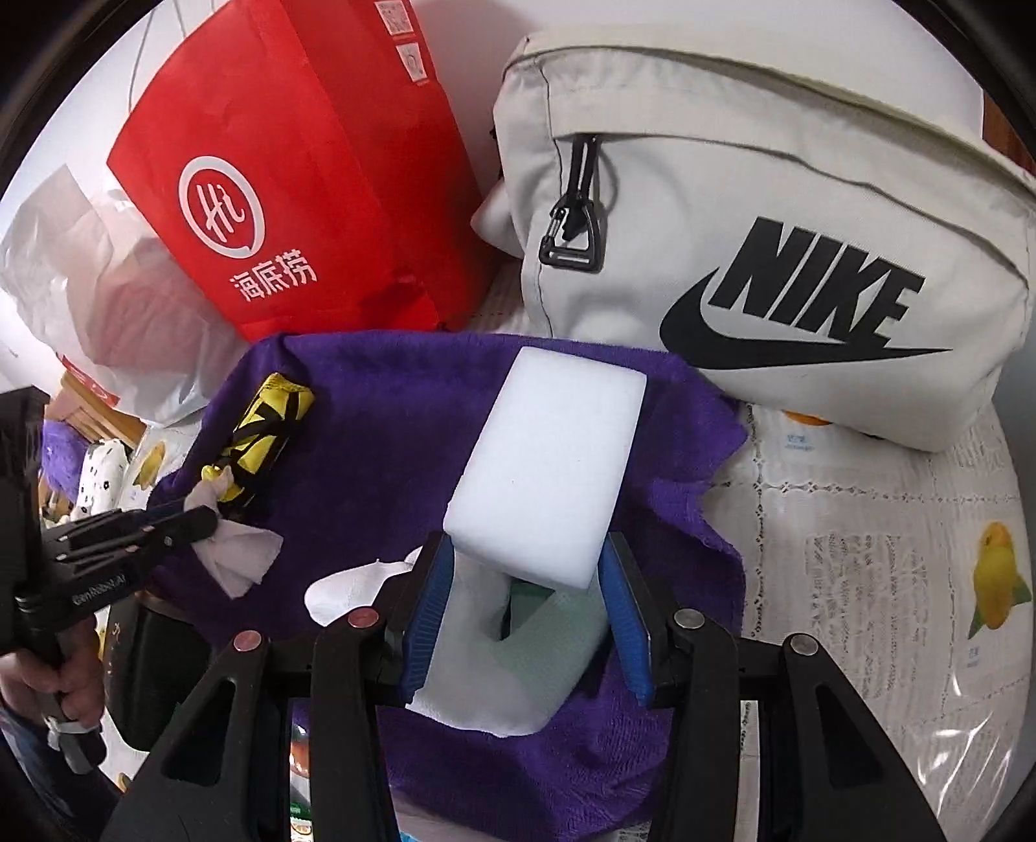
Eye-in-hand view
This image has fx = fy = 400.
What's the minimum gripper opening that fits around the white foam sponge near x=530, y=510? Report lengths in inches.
About 1.9in, judging by the image.

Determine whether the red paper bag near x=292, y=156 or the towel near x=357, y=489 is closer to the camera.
The red paper bag sits closer.

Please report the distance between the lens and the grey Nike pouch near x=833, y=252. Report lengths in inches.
Roughly 4.2in.

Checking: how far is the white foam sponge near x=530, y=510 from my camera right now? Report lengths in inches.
It's 4.5in away.

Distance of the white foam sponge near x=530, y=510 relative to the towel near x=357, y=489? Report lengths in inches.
Approximately 5.4in.

